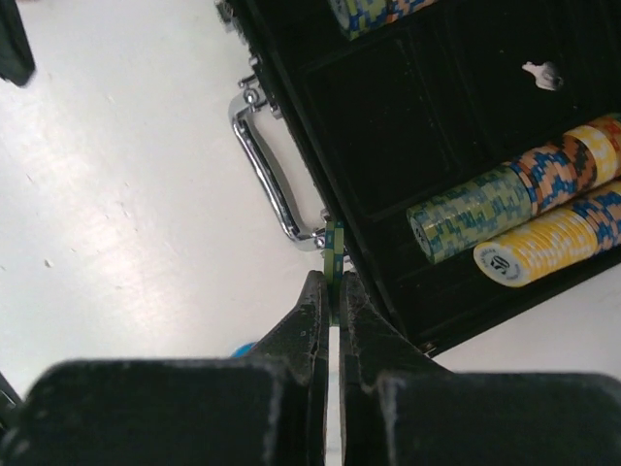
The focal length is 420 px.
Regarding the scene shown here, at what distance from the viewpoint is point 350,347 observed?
0.083 m

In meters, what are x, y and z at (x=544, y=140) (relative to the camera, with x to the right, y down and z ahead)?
(0.156, -0.061, 0.266)

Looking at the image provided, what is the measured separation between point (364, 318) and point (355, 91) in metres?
0.195

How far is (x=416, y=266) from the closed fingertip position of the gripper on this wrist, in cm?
14.0

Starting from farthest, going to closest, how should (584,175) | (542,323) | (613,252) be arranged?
(542,323), (613,252), (584,175)

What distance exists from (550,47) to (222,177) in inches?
9.24

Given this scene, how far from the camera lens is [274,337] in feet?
0.294

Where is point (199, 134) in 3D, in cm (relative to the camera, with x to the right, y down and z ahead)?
(-7.1, -6.4, 27.6)

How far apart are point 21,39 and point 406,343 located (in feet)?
0.453

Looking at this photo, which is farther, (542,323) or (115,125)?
(542,323)

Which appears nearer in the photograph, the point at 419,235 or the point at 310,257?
the point at 419,235

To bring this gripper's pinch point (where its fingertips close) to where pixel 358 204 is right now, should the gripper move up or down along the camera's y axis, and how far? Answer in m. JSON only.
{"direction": "up", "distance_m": 0.035}

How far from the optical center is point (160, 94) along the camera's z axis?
0.271m

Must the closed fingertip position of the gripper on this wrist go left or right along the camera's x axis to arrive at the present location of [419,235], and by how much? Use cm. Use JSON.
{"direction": "right", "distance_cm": 6.2}

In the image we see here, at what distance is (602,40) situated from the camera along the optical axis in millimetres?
255

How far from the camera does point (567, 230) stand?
256 mm

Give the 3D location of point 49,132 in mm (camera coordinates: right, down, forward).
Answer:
(-163, -63, 272)

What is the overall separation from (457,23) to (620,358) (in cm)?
29.6

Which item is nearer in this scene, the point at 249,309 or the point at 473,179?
the point at 473,179

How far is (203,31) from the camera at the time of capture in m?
0.264

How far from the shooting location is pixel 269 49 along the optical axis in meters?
0.233

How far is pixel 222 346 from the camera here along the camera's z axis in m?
0.307

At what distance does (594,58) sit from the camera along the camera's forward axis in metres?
0.261

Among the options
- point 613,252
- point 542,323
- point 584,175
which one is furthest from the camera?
point 542,323

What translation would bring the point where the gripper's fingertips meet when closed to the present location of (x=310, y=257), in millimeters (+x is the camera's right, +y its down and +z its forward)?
(-9, 1, 147)

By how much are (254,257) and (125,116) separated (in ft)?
0.401

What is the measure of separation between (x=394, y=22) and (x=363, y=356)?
0.766 ft
